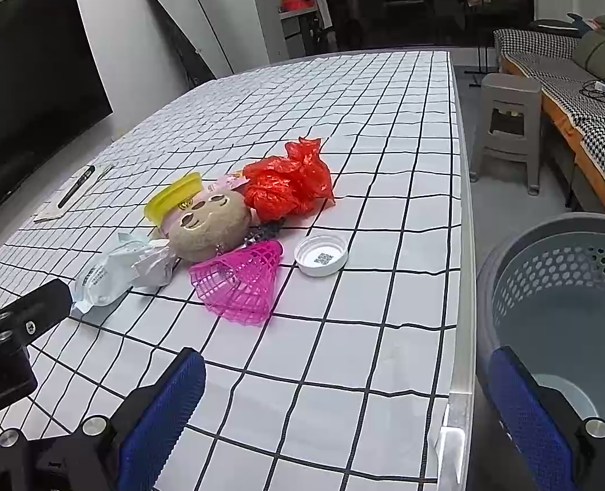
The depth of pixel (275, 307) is 24 cm.
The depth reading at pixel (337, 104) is 56 cm.
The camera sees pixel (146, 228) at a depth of 39 cm.
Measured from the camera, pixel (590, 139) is 88 cm away.
